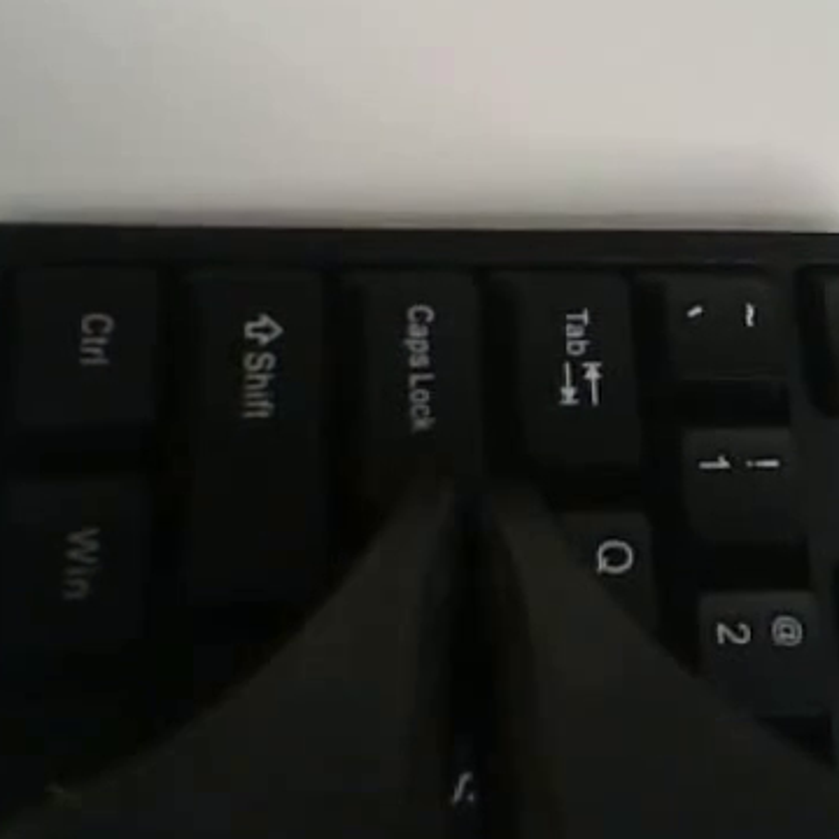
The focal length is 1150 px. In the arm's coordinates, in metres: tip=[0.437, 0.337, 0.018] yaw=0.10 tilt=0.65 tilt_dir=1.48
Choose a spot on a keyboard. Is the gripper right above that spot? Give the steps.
Keyboard: pixel (131, 443)
Going straight down, the gripper lands at: (429, 620)
Gap right in the image ≈ -0.036 m
Gap up in the image ≈ 0.019 m
Image right, in the arm's axes = (cos(yaw), sin(yaw)) = (cos(0.10), sin(0.10)) = (0.995, 0.100)
Image up, in the arm's axes = (-sin(yaw), cos(yaw)) = (-0.100, 0.995)
Move = gap right × image right + gap up × image up = -0.036 × (0.995, 0.100) + 0.019 × (-0.100, 0.995) = (-0.038, 0.015) m
Goal = tip + move = (0.437, 0.337) + (-0.038, 0.015) = (0.399, 0.352) m
Distance to move = √((-0.038)² + 0.015²) = 0.041 m
Lined up (within 0.02 m)? 0.041 ≥ 0.02, so no
